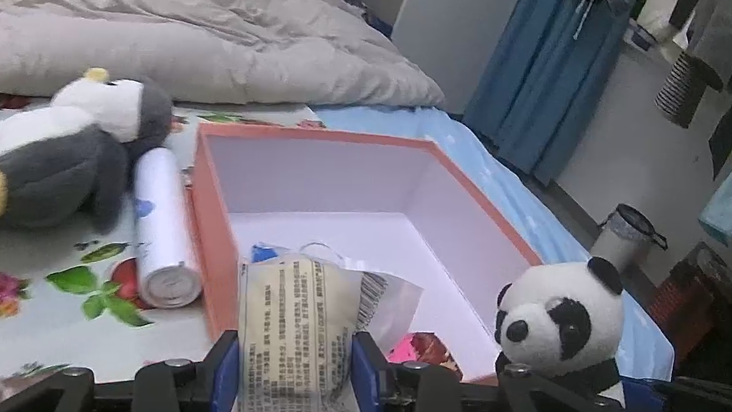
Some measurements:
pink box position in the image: (212, 229)
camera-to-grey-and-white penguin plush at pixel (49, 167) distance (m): 0.381
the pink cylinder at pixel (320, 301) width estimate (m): Not in the image
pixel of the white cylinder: (164, 229)
